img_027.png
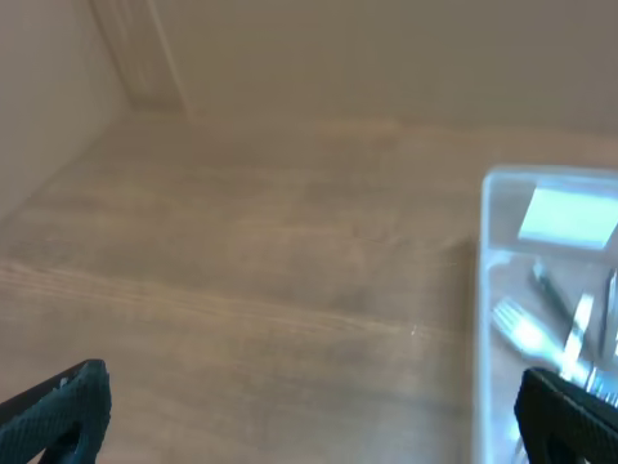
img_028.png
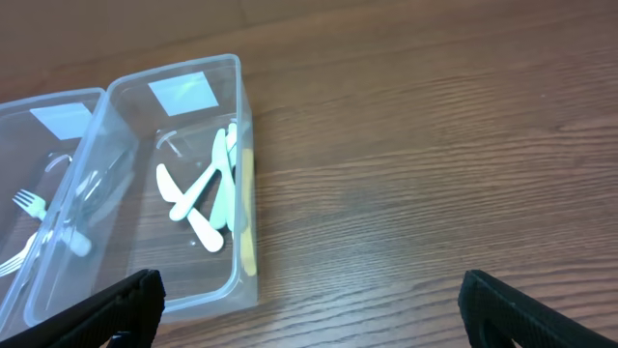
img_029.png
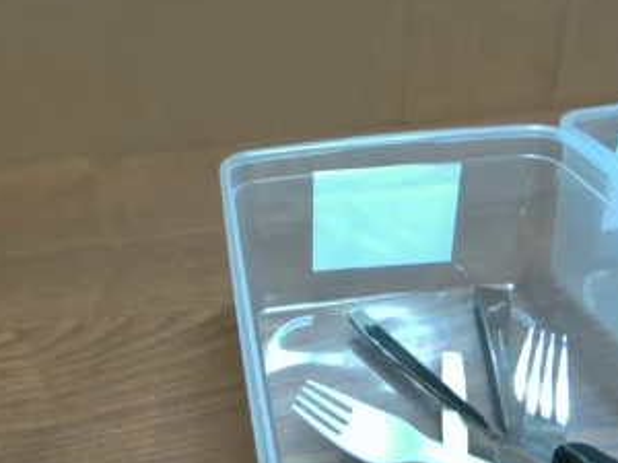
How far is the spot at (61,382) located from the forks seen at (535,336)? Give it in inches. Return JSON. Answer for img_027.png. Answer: {"answer_in": 15.5}
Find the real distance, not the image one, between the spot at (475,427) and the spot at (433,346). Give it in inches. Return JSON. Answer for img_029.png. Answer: {"answer_in": 2.3}
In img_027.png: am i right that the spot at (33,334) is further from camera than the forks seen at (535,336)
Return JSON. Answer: {"answer": true}
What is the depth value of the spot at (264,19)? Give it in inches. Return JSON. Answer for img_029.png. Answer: {"answer_in": 22.4}
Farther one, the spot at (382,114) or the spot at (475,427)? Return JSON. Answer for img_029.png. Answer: {"answer": "spot at (382,114)"}
